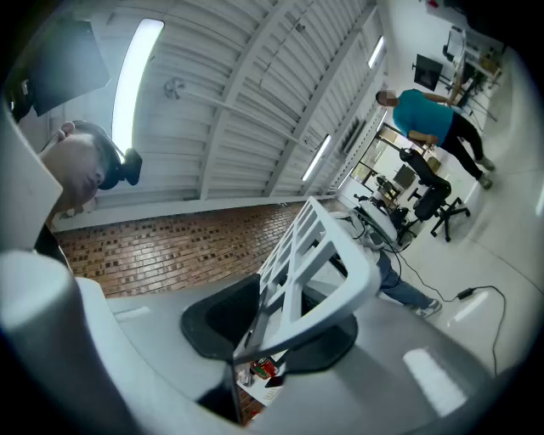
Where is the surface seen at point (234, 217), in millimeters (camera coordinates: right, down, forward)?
(-561, 53, 1799)

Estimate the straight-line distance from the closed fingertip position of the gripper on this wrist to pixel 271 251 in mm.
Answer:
1588

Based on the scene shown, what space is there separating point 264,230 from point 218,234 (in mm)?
682

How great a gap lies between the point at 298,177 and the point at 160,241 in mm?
3367

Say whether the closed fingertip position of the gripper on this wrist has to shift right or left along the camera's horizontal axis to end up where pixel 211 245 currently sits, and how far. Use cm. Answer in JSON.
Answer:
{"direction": "left", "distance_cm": 66.3}

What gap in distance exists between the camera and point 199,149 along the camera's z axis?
144.1cm

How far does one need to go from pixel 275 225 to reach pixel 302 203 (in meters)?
1.65

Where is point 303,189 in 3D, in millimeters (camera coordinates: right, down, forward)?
(976, -802, 4120)

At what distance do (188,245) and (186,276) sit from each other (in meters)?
0.34

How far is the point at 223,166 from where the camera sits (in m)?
1.86

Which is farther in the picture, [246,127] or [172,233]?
[246,127]

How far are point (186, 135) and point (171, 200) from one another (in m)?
0.94

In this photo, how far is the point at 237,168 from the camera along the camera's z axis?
206.7 cm

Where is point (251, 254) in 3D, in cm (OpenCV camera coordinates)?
(-25.7, 46.7, 144.3)

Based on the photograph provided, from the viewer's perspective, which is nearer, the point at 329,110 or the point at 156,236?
the point at 156,236

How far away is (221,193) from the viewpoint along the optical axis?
7.159ft

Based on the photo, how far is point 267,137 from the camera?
6.550 feet

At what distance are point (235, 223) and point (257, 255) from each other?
53.9 centimetres

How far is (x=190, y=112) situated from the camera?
1.07m

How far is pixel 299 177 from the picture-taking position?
11.490 feet

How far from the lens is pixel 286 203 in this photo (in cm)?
298.1

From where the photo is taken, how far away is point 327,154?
334.8cm

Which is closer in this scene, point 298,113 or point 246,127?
point 246,127

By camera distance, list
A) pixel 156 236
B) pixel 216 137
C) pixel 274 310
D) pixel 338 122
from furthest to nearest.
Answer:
pixel 338 122 → pixel 216 137 → pixel 156 236 → pixel 274 310

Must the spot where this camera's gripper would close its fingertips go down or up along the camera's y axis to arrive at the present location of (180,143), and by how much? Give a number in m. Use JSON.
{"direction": "up", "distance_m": 0.901}

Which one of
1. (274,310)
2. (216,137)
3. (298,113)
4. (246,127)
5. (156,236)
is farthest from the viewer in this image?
(298,113)

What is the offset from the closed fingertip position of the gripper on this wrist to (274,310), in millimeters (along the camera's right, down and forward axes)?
(8, 26, -15)
